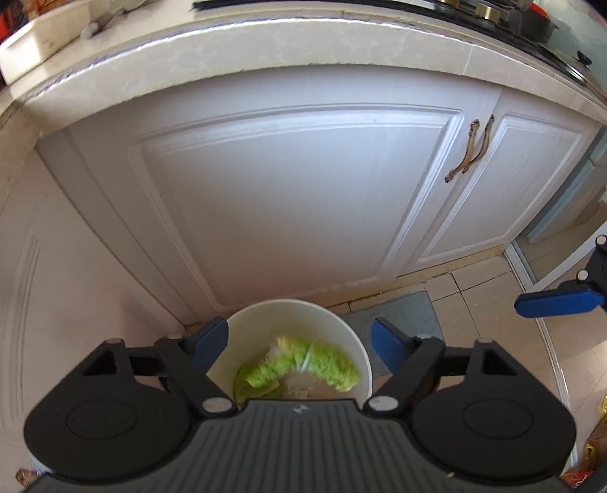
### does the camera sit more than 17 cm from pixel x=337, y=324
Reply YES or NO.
YES

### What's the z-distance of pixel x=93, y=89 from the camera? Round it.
approx. 16 cm

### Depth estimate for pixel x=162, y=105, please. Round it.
approx. 24 cm

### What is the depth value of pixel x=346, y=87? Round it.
approx. 27 cm

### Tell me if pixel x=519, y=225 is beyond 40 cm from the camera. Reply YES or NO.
YES

